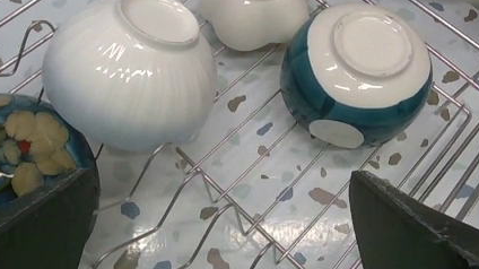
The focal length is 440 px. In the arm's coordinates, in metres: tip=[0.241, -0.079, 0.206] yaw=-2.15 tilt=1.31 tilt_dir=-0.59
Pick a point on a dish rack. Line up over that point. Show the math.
Dish rack: pixel (221, 263)
Where the gripper would land: (218, 264)
Error right in the image ≈ 0.002 m
Error up in the image ≈ 0.000 m
Image right, in the arm's axes = (cos(yaw), sin(yaw)) = (cos(-2.15), sin(-2.15)) = (-0.547, -0.837)
Image up, in the arm's axes = (-sin(yaw), cos(yaw)) = (0.837, -0.547)
Move = error right × image right + error up × image up = 0.002 × (-0.547, -0.837) + 0.000 × (0.837, -0.547) = (-0.001, -0.002) m
New position = tip + move = (0.241, -0.079) + (-0.001, -0.002) = (0.240, -0.081) m
Distance to move = √((-0.001)² + (-0.002)²) = 0.002 m
Lined up before the move (within 0.02 m)? 0.002 < 0.02, so yes
